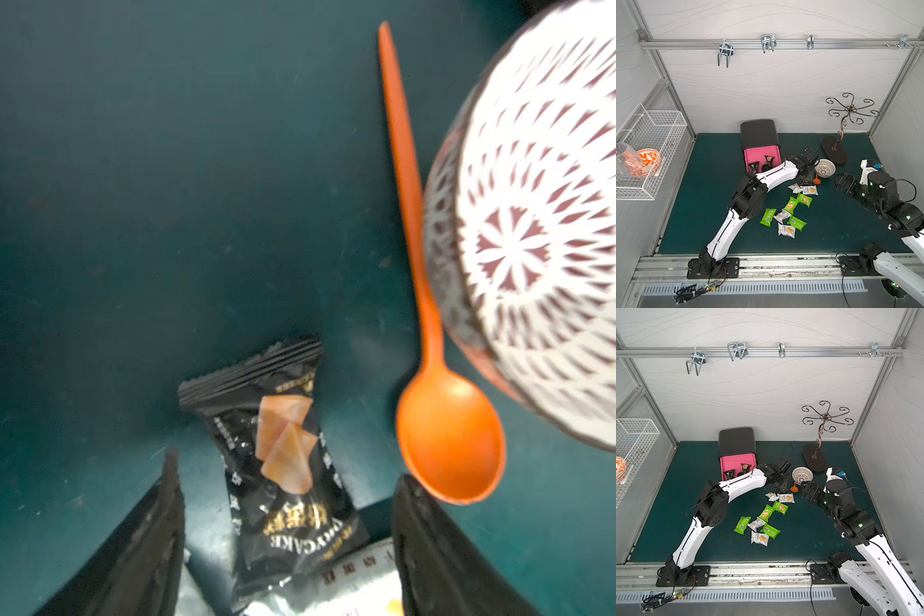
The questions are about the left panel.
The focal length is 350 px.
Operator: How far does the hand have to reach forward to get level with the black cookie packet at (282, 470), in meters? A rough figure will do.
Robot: 0.02 m.
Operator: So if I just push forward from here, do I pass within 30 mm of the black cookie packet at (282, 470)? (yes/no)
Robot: Yes.
